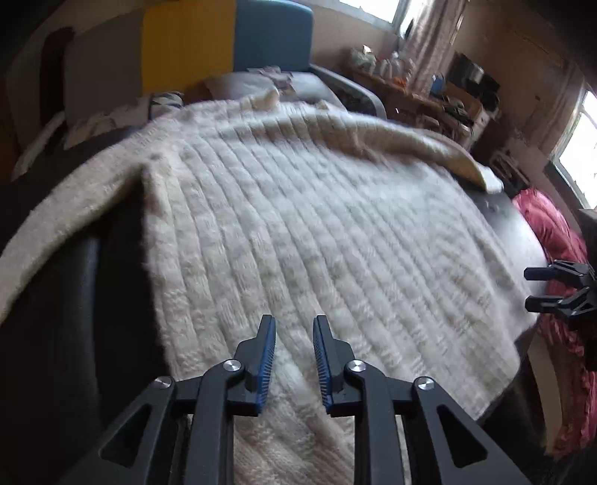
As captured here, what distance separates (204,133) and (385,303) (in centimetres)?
27.1

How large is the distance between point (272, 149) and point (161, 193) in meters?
0.135

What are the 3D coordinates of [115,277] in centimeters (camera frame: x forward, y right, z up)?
(13.3, -13.4, -1.3)

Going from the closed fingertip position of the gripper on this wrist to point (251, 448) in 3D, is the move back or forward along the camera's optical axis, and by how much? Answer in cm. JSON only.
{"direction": "back", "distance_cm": 4.4}

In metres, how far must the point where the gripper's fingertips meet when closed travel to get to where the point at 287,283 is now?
0.026

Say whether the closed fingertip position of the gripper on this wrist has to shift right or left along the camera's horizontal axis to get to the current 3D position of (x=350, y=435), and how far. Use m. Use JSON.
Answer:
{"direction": "right", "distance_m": 0.032}

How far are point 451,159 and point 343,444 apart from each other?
457 millimetres

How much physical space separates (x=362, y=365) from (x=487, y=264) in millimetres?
241

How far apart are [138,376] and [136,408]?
0.076m

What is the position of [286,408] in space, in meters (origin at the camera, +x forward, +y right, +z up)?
(0.103, -0.004, -0.079)

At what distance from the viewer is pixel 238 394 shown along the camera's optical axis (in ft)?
0.215

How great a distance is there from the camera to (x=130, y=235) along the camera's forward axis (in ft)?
0.502

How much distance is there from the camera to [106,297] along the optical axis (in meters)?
0.124

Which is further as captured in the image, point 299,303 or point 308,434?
point 299,303

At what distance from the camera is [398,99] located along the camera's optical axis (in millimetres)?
904

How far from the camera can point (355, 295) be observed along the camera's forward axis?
0.495 feet

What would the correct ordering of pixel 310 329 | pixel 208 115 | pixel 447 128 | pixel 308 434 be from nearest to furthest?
pixel 308 434, pixel 310 329, pixel 208 115, pixel 447 128

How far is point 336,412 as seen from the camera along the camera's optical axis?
0.213 ft

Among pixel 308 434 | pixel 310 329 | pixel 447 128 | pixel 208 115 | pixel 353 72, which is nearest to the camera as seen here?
pixel 308 434

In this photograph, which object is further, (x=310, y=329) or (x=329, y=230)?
(x=329, y=230)

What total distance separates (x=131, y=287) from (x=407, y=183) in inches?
12.48

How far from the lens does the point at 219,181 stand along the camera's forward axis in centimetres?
19.0

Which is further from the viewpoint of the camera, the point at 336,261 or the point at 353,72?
the point at 353,72

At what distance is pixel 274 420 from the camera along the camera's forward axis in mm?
98

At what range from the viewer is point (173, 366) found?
0.352ft

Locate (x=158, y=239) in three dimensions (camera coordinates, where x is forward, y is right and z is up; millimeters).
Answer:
(144, -98, 14)

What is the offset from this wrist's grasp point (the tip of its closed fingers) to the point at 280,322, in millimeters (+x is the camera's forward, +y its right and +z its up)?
(2, -8, -3)
